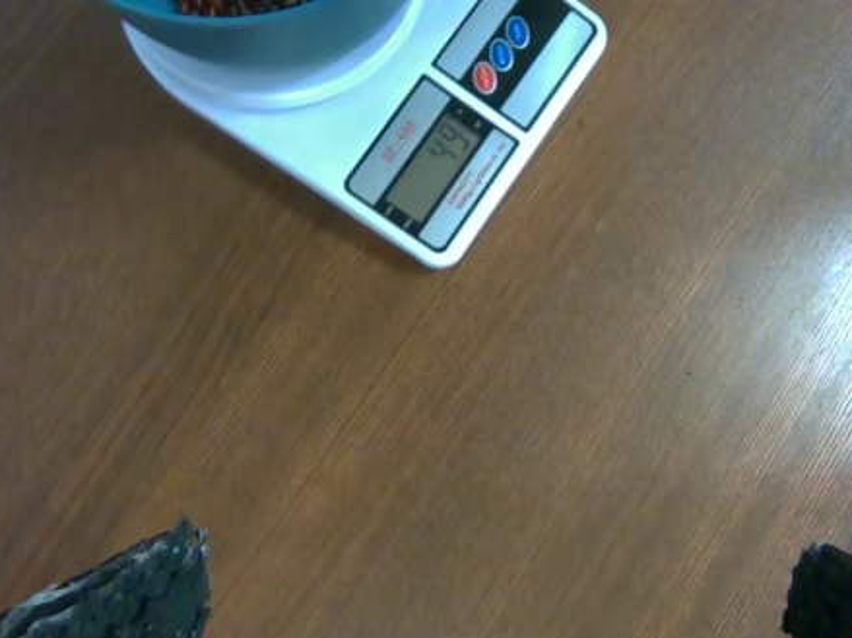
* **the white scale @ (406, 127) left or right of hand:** left
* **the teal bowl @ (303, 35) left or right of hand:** left
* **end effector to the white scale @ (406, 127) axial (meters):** 0.242
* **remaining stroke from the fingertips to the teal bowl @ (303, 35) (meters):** 0.197
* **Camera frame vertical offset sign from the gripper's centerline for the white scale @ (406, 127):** up
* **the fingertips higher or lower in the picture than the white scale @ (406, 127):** lower
